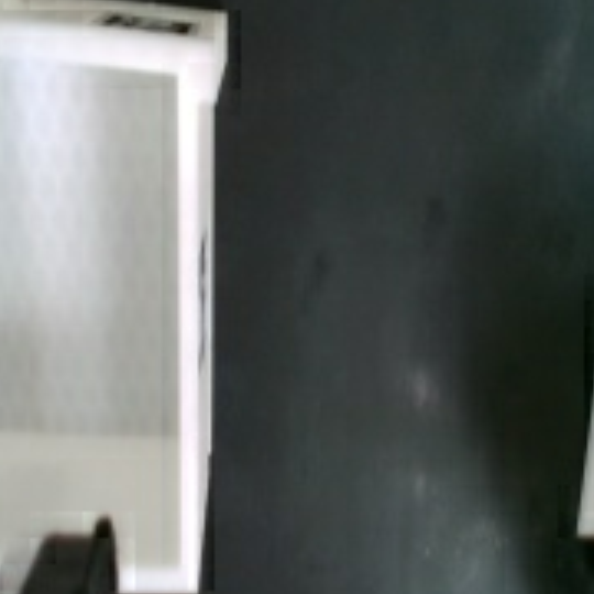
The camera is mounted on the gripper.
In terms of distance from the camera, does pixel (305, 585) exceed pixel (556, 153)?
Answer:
yes
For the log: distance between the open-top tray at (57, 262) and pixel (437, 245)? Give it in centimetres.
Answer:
12.1
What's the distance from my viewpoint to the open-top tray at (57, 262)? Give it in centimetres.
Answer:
16.3
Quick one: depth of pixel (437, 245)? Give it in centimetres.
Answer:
17.3
